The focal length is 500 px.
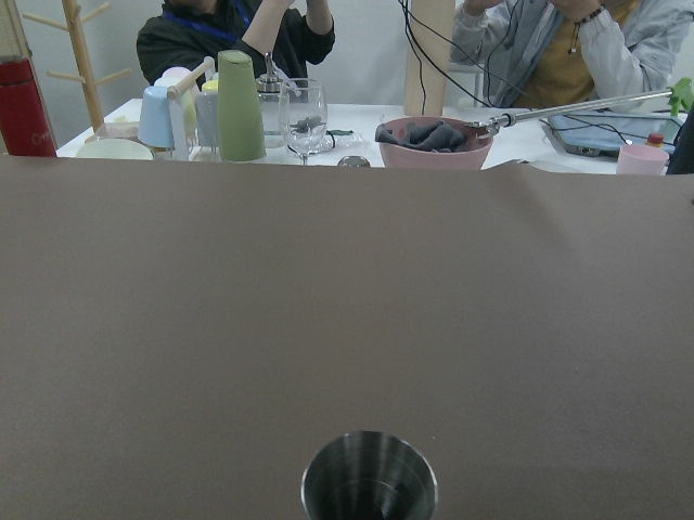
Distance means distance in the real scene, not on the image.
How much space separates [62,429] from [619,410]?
0.38 meters

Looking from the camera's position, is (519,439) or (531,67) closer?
(519,439)

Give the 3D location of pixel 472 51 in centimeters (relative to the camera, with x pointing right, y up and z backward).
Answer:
(38.1, 64.8, -154.3)

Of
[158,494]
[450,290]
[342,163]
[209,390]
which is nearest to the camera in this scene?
[158,494]

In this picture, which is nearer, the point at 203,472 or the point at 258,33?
the point at 203,472

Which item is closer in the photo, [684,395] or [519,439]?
[519,439]

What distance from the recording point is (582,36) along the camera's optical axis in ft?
4.04

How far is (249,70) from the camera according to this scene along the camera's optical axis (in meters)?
0.71

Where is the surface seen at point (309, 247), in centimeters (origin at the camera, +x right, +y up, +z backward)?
(-4.0, 1.6, -52.8)

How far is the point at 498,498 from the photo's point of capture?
11.62 inches

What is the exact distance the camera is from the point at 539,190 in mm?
658

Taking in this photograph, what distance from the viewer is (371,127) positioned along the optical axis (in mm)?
1193

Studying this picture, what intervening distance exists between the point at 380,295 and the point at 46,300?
0.29m

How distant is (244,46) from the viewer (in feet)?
3.95

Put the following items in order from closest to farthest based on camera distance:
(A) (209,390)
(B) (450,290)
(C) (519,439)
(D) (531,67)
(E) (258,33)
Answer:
(C) (519,439) → (A) (209,390) → (B) (450,290) → (E) (258,33) → (D) (531,67)

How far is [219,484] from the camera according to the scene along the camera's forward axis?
0.982 feet

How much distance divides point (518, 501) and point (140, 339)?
298 millimetres

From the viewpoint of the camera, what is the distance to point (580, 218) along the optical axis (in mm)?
594

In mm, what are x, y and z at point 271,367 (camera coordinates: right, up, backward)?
(-57, -79, -380)

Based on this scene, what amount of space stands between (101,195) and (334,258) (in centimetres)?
31.9

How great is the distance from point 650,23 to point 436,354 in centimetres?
132.0

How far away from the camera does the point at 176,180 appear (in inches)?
26.00

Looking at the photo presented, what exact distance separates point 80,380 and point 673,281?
53.1 cm
